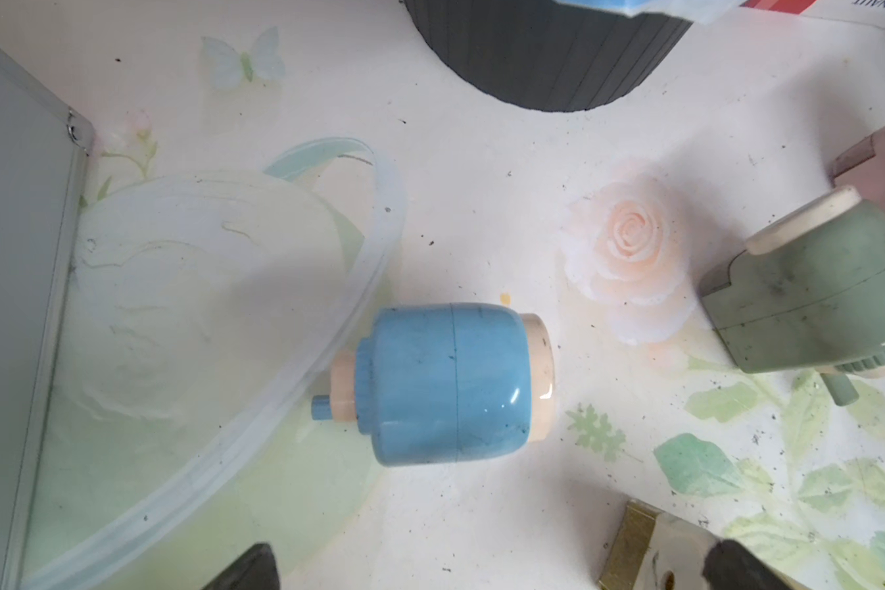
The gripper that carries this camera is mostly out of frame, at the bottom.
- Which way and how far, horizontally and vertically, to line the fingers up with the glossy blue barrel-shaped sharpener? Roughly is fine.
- left by 20 millimetres / up by 2 millimetres
